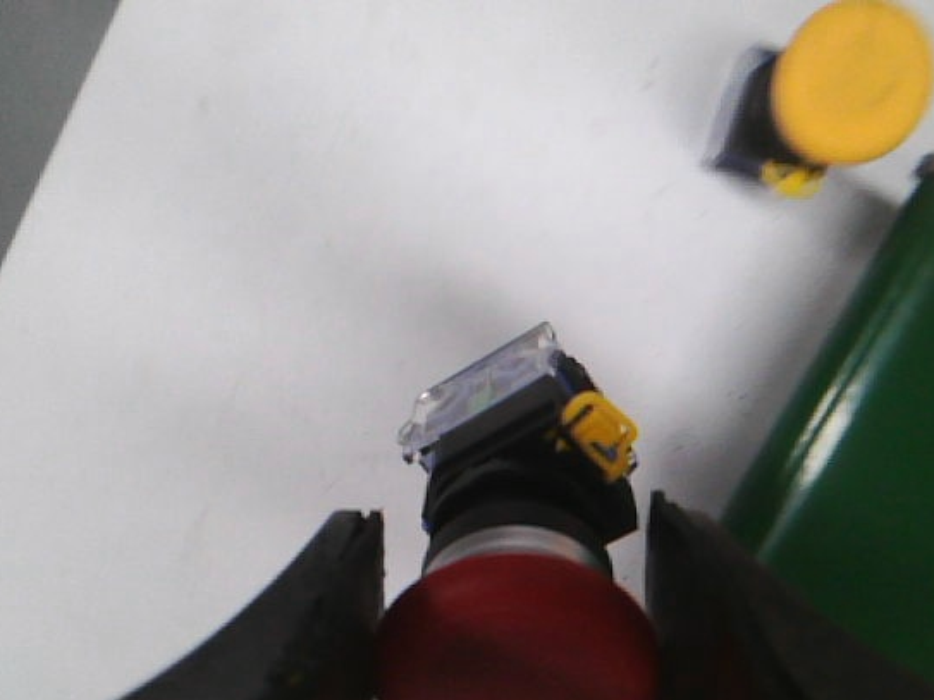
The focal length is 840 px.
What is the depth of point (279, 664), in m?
0.078
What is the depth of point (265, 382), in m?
0.286
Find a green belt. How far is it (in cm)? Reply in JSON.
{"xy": [924, 501], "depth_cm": 22.7}
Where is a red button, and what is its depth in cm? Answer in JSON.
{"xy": [515, 664], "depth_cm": 10.9}
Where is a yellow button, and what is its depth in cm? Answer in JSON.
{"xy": [850, 83], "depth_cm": 20.5}
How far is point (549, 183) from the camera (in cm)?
28.0
